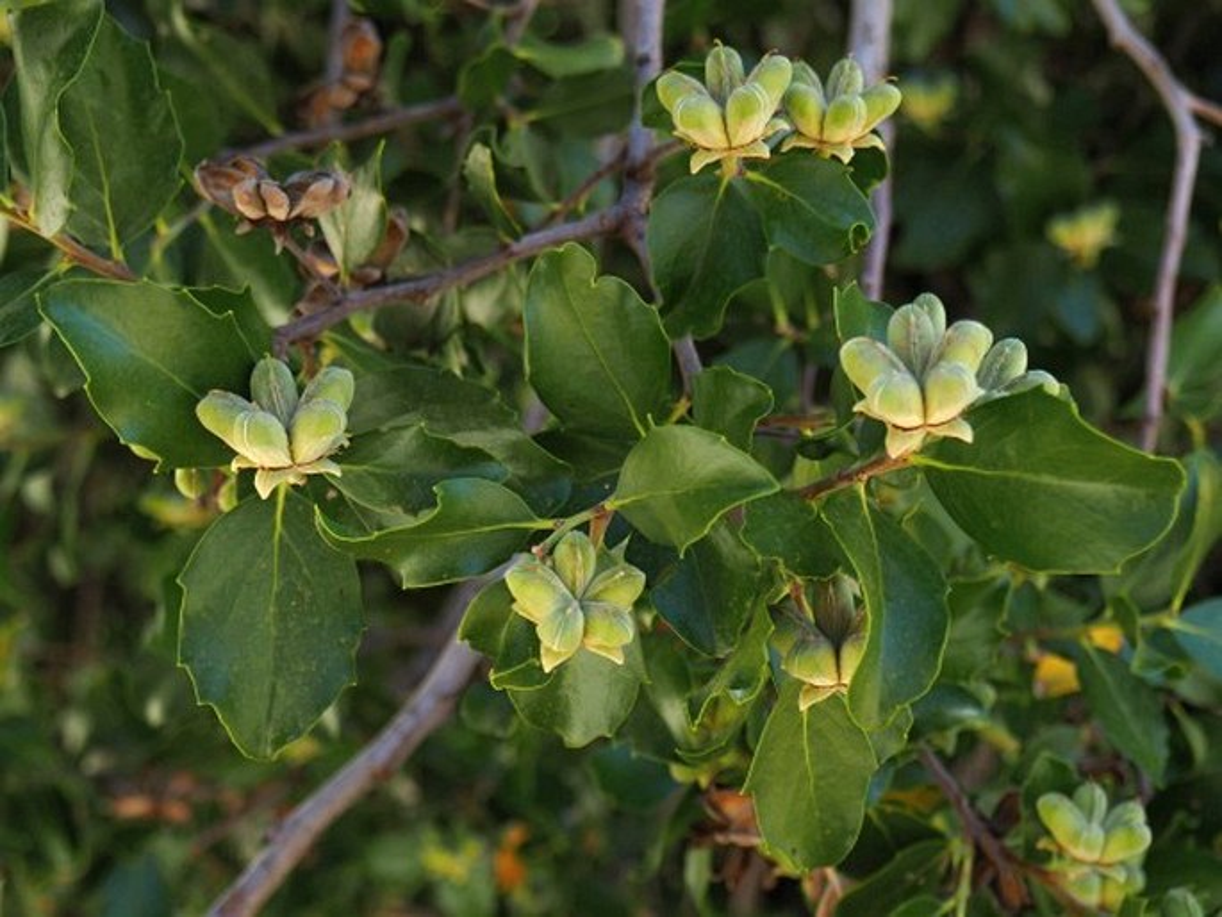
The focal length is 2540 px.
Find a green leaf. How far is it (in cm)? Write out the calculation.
Location: (1051, 487)
Edge pixels: (916, 455), (1172, 516)
Size in pixels = sqrt((1172 - 916)^2 + (516 - 455)^2) = 263 px
True size ≈ 4.1 cm
Depth = focal length * true size / size in pixels = 2540 * 4.1 / 263 = 39.6 cm
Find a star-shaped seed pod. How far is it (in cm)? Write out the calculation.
Location: (282, 423)
Edge pixels: (211, 432), (346, 416)
Size in pixels = sqrt((346 - 211)^2 + (432 - 416)^2) = 136 px
True size ≈ 2.2 cm
Depth = focal length * true size / size in pixels = 2540 * 2.2 / 136 = 41.1 cm
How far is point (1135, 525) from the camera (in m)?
0.39
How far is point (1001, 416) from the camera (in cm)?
39.7
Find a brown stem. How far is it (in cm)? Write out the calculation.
Location: (853, 475)
Edge pixels: (796, 495), (910, 455)
Size in pixels = sqrt((910 - 796)^2 + (495 - 455)^2) = 121 px
True size ≈ 2.0 cm
Depth = focal length * true size / size in pixels = 2540 * 2.0 / 121 = 42.0 cm
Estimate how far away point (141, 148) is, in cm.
47.4
